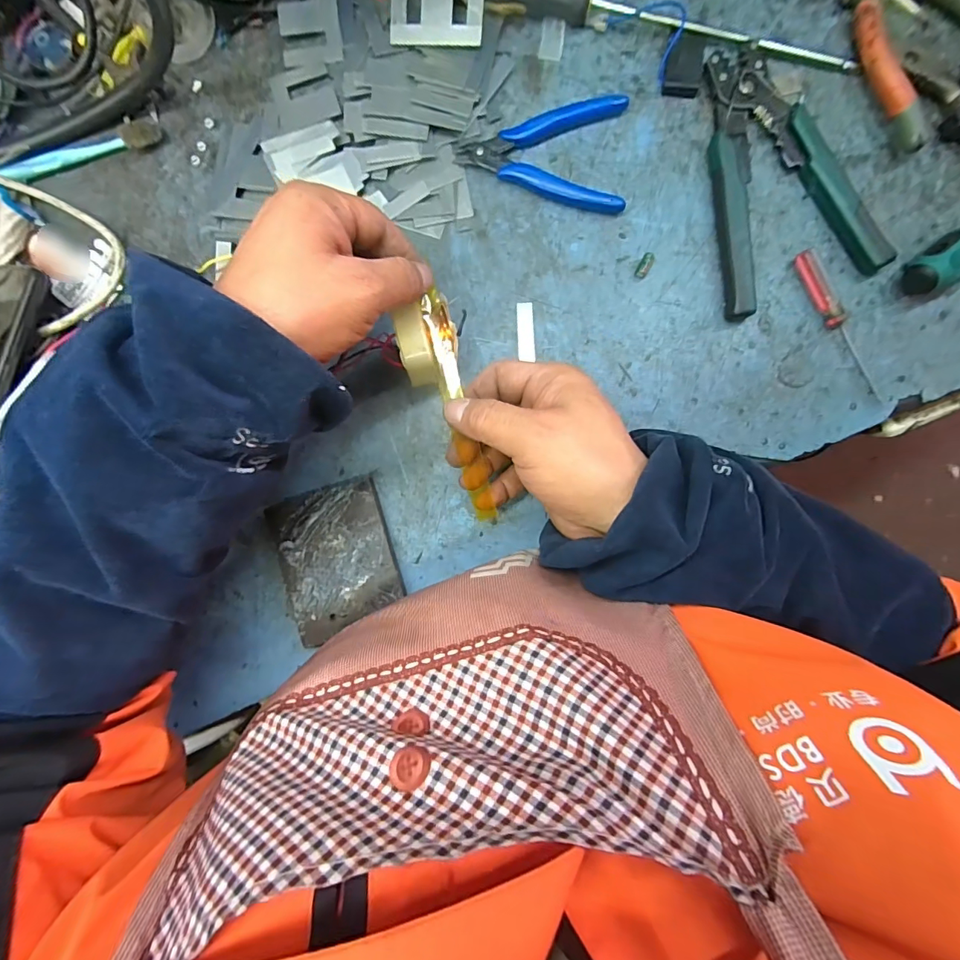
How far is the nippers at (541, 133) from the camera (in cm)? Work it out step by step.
Edge pixels: (455, 155), (628, 98)
Physical span across the view ≈ 13.1 cm
Span in the image = √((628 − 455)² + (155 − 98)²) = 182 px
Focal length ≈ 460 px
Distance = focal length × physical span / span in the image = 460 × 13.1 / 182 = 33.1 cm
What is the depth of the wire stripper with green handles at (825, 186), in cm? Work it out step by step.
Edge pixels: (741, 49), (741, 321)
Physical span across the view ≈ 19.1 cm
Span in the image = 321 − 49 = 272 px
Distance = focal length × physical span / span in the image = 460 × 19.1 / 272 = 32.3 cm
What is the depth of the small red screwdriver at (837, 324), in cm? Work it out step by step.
Edge pixels: (800, 252), (880, 402)
Physical span across the view ≈ 11.9 cm
Span in the image = √((880 − 800)² + (402 − 252)²) = 170 px
Distance = focal length × physical span / span in the image = 460 × 11.9 / 170 = 32.2 cm
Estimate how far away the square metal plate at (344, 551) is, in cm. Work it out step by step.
Edge pixels: (314, 489), (354, 622)
Physical span across the view ≈ 10.2 cm
Span in the image = √((354 − 314)² + (622 − 489)²) = 139 px
Distance = focal length × physical span / span in the image = 460 × 10.2 / 139 = 33.8 cm
